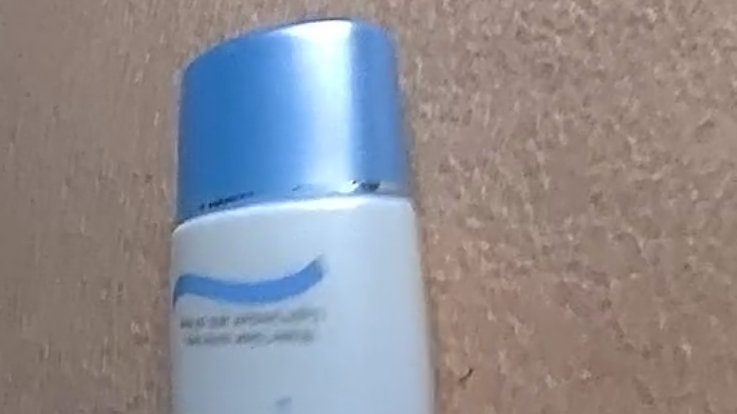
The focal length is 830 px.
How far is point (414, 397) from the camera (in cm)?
12.1
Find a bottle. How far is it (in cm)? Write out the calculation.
Pixel: (301, 343)
Edges: (172, 407), (432, 397)
Size in the image = √((432 - 172)² + (407 - 397)²) = 260 px
Real size ≈ 4.1 cm
Depth = focal length · real size / size in the image = 830 · 4.1 / 260 = 13.1 cm
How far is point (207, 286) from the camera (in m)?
0.127
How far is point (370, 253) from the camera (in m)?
0.121
